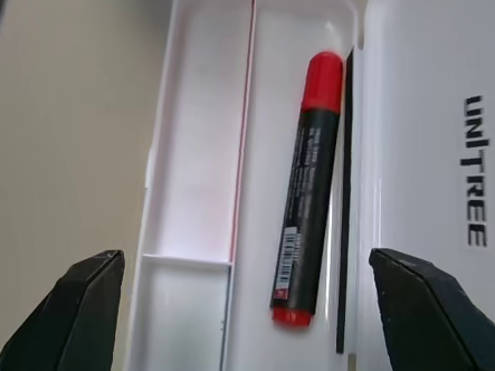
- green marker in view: no
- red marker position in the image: (306, 197)
